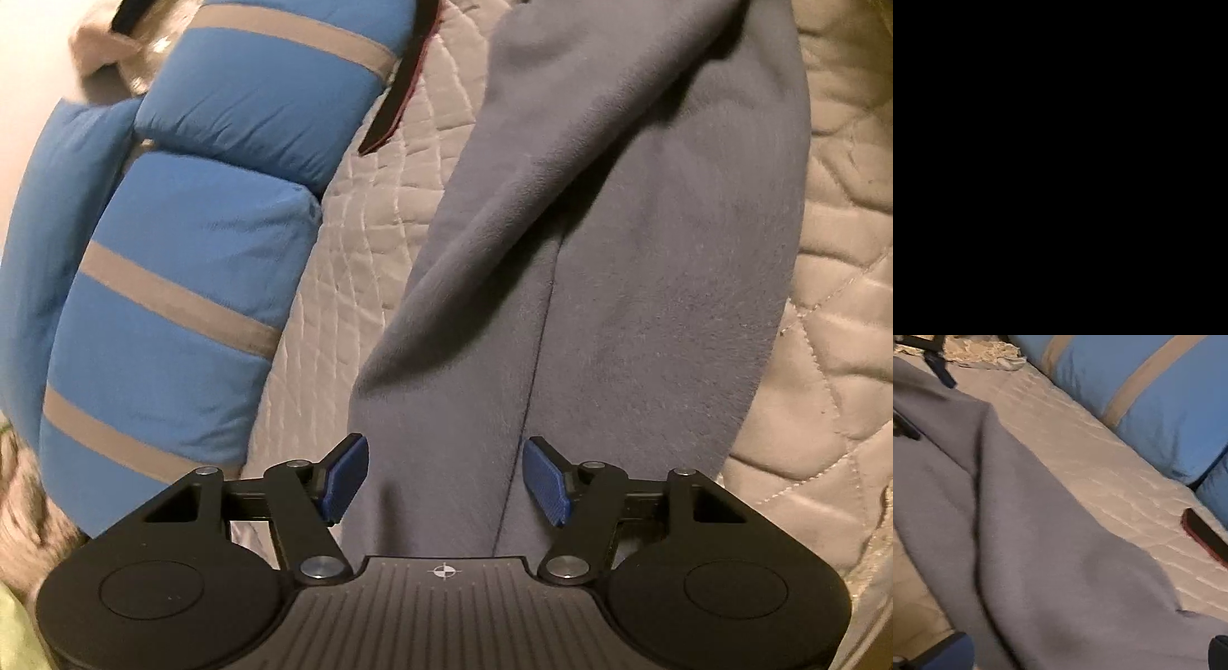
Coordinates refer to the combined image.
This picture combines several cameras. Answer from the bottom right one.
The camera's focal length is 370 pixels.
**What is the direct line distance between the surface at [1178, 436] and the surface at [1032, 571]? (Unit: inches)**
17.2 inches.

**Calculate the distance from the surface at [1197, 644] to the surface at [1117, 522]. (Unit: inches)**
7.7 inches.

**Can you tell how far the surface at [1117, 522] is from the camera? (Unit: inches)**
17.2 inches.

